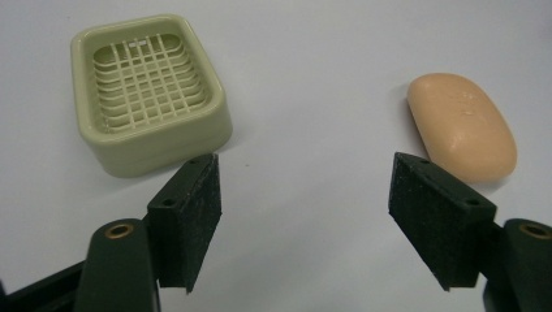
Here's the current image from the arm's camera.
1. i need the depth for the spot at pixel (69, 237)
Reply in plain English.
Seen from the camera, the spot at pixel (69, 237) lies at a depth of 0.153 meters.
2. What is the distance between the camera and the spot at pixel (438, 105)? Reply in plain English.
The estimated depth of the spot at pixel (438, 105) from the camera is 0.188 meters.
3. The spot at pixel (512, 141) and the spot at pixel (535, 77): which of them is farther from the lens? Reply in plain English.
Of the pair the spot at pixel (512, 141) and the spot at pixel (535, 77), the one farther out is the spot at pixel (535, 77).
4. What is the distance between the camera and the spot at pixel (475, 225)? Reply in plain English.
The spot at pixel (475, 225) appears at a camera distance of 0.067 meters.
